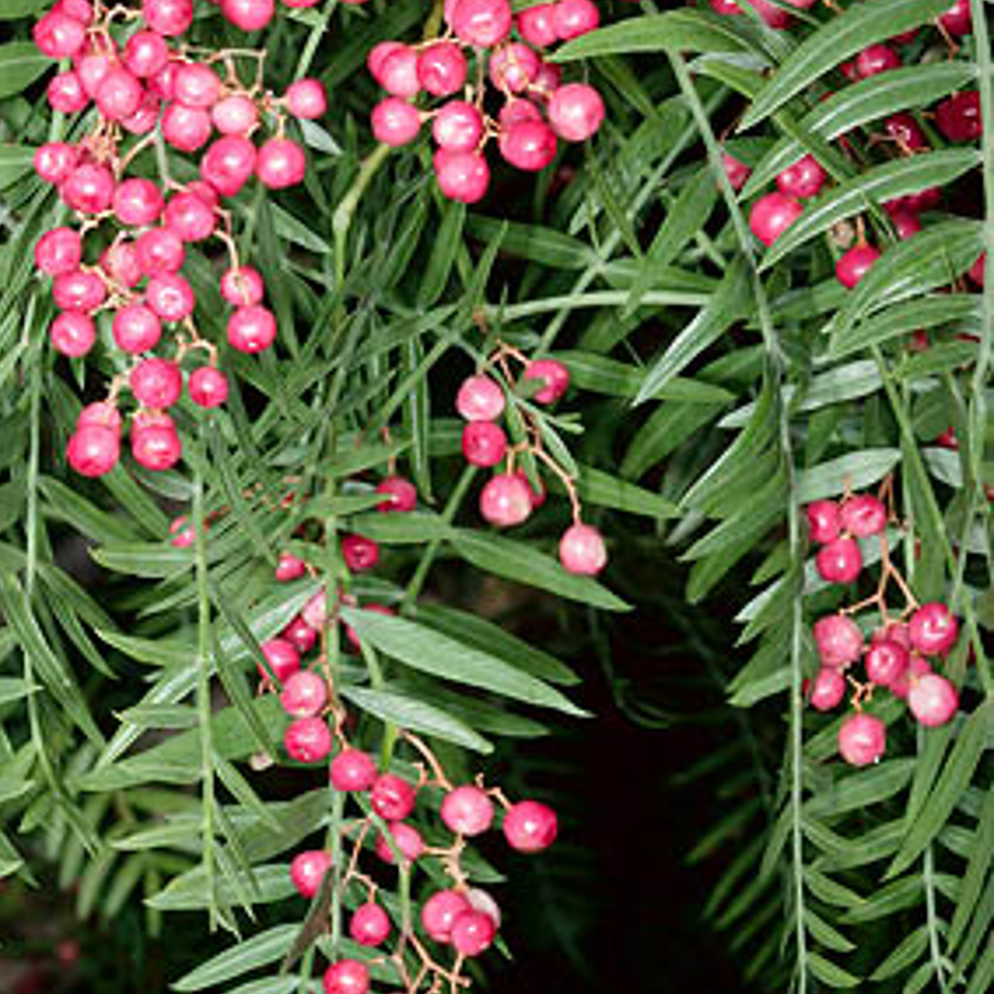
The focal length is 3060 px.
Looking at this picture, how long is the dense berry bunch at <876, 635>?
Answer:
3.6 centimetres.
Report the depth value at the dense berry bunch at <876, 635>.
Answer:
43.7 centimetres.
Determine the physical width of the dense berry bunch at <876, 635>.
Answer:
2.0 centimetres.
